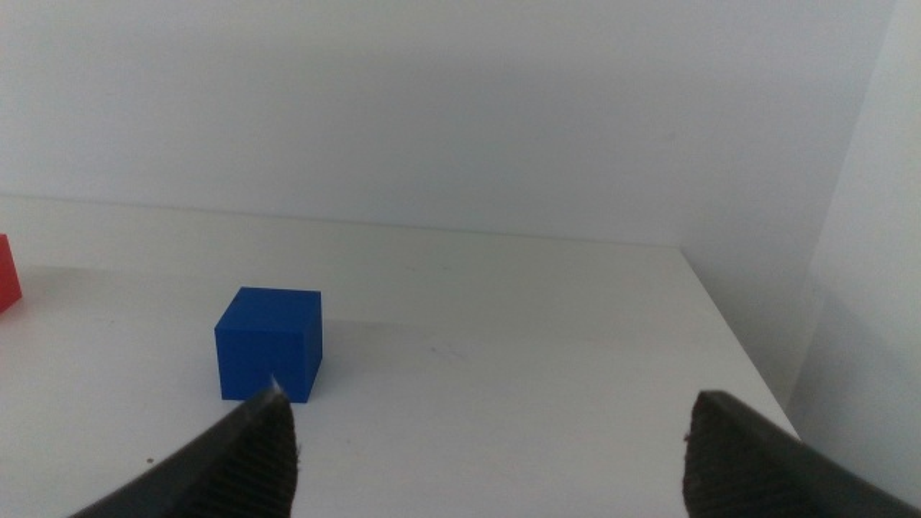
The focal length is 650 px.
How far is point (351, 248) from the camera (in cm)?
60.4
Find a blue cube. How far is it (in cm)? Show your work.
Pixel: (269, 325)
Endpoints: (216, 342), (320, 346)
Apparent size = √((320 − 216)² + (346 − 342)²) = 104 px
Physical size ≈ 6.3 cm
Distance from the camera = focal length × physical size / apparent size = 650 × 6.3 / 104 = 39.4 cm
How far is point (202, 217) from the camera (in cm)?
64.3
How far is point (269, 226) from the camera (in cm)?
63.6
